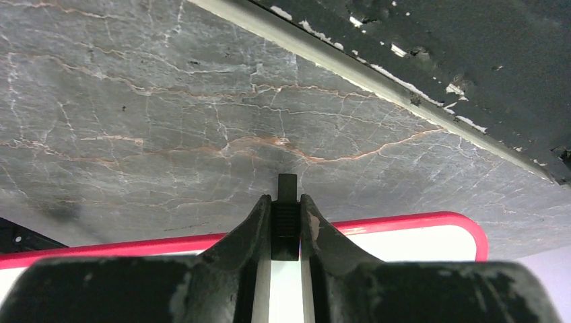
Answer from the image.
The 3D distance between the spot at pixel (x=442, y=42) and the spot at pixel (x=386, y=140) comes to 0.054 metres.
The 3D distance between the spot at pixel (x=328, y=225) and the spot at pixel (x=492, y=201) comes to 0.192 metres.
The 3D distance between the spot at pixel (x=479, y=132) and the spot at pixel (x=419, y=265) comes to 0.139 metres.
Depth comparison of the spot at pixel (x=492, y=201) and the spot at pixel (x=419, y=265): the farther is the spot at pixel (x=492, y=201).
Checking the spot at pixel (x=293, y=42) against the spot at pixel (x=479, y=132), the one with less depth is the spot at pixel (x=293, y=42).
